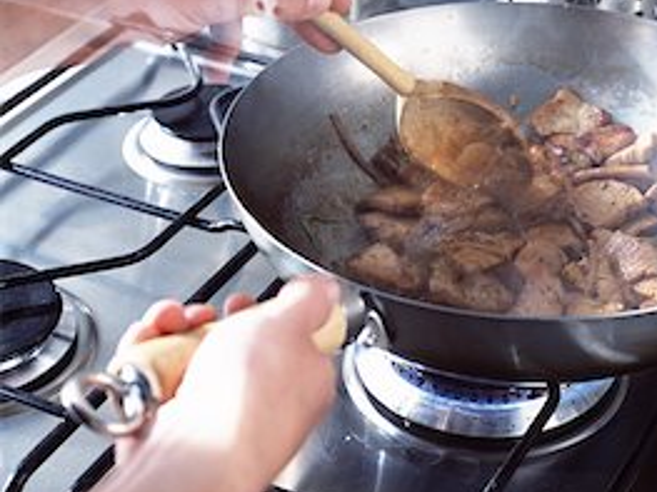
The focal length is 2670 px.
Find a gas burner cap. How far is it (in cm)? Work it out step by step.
Location: (473, 400)
Edge pixels: (348, 385), (608, 418)
Apparent size = sqrt((608 - 348)^2 + (418 - 385)^2) = 262 px
Real size: about 14.5 cm
Distance from the camera = focal length * real size / apparent size = 2670 * 14.5 / 262 = 147.8 cm
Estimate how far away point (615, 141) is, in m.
1.641
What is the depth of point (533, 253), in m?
1.531
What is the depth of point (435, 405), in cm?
147.4
